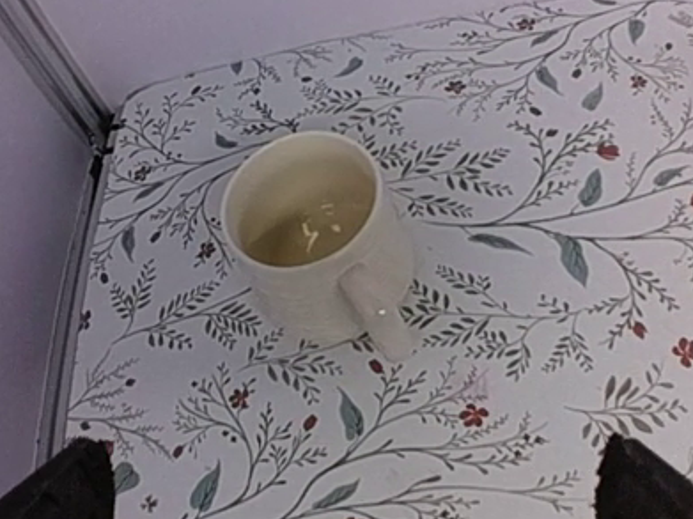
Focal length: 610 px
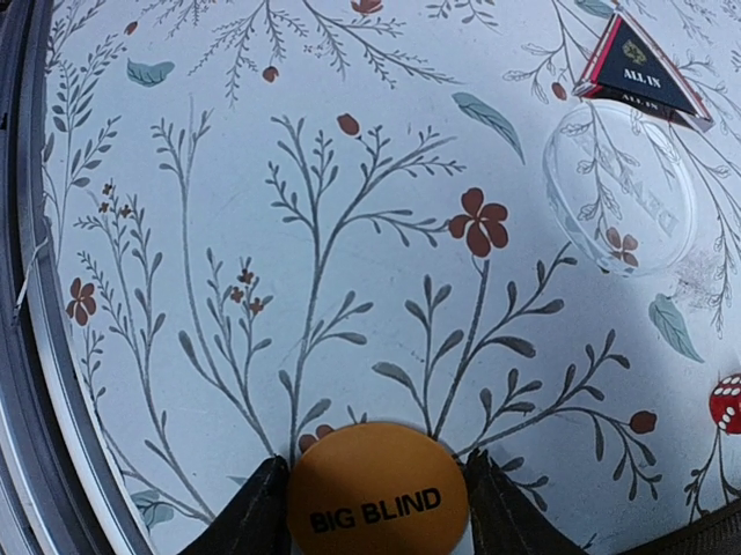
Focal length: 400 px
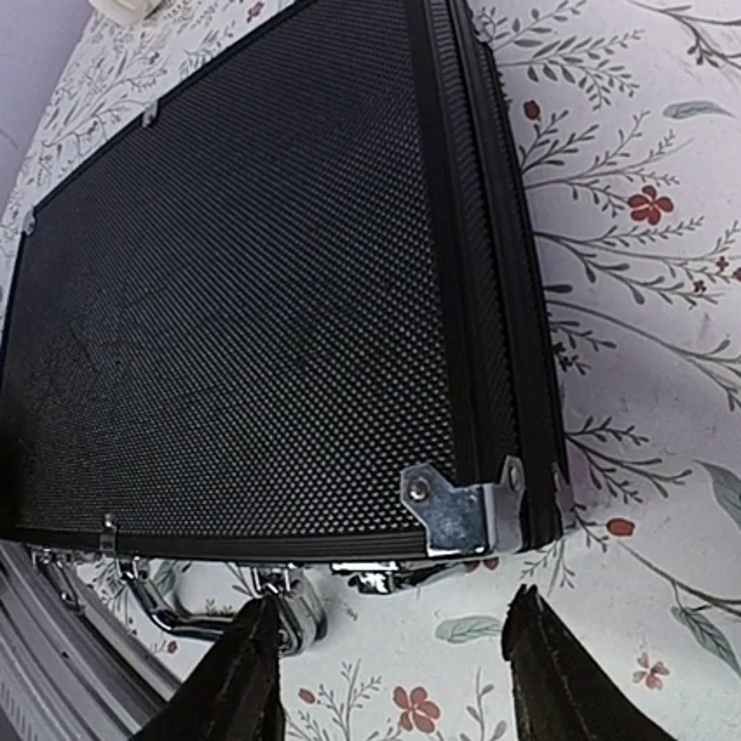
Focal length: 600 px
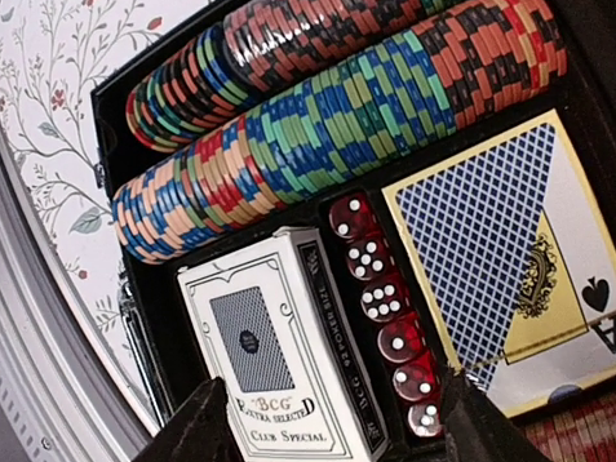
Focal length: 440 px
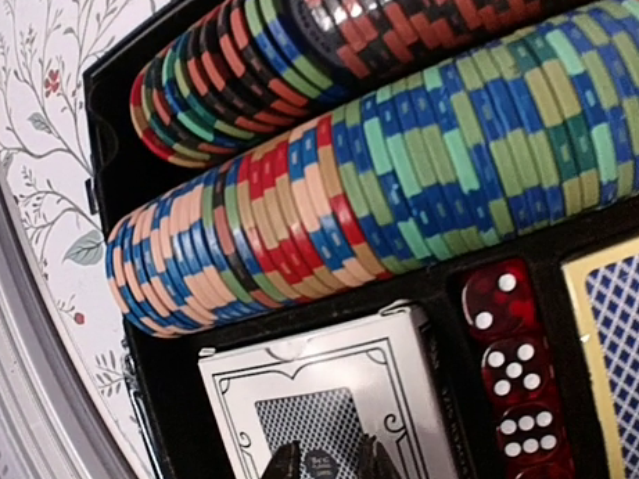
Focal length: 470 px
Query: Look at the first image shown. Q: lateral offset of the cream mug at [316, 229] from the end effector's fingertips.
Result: About 24 millimeters to the left.
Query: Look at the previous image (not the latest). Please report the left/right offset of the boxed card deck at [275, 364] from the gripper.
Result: About 20 millimeters to the left, I think.
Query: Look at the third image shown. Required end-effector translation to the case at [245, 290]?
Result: Move 43 millimeters to the left, 19 millimeters up and 103 millimeters forward.
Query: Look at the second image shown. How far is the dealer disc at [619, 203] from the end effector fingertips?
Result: Close to 110 millimeters.
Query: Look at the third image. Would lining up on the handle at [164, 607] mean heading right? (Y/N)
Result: N
